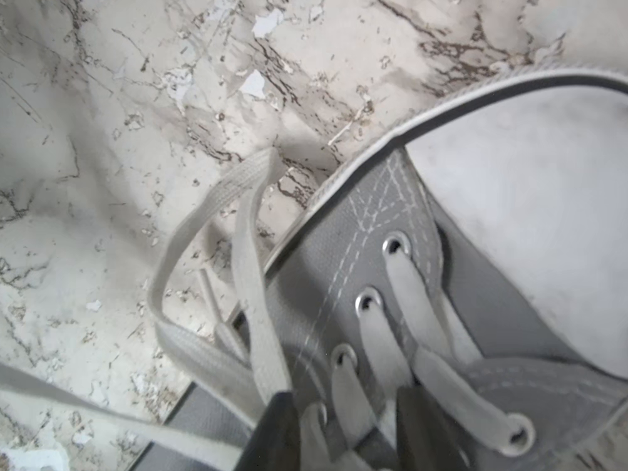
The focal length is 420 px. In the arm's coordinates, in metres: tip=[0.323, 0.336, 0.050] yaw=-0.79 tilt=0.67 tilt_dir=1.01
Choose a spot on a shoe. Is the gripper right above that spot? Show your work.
Shoe: pixel (548, 230)
Where the gripper would land: (341, 420)
Gap right in the picture: about 0.046 m
Gap up in the picture: about 0.040 m
Picture right, in the arm's axes = (cos(yaw), sin(yaw)) = (cos(-0.79), sin(-0.79)) = (0.704, -0.710)
Picture up, in the arm's axes = (-sin(yaw), cos(yaw)) = (0.710, 0.704)
Move = gap right * picture right + gap up * picture up = 0.046 * (0.704, -0.710) + 0.040 * (0.710, 0.704) = (0.061, -0.004) m
New position = tip + move = (0.323, 0.336) + (0.061, -0.004) = (0.384, 0.332) m
Length of the move = sqrt(0.061^2 + (-0.004)^2) = 0.061 m
Lined up (within 0.02 m)? 0.061 >= 0.02, so no
